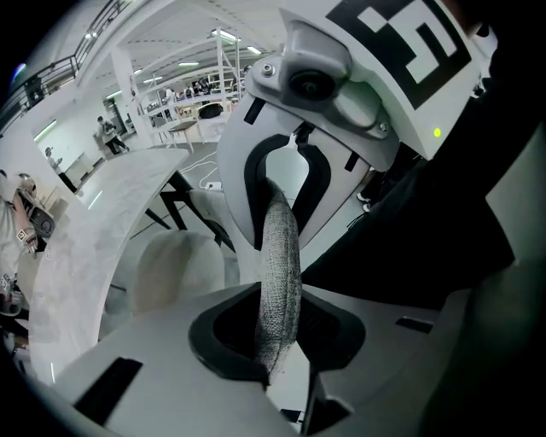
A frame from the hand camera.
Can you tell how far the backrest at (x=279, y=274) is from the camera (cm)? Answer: 9.0
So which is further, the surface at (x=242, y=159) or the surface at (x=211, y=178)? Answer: surface at (x=211, y=178)
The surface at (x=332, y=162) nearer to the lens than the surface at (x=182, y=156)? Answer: Yes
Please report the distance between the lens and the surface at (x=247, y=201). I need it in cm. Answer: 12.1
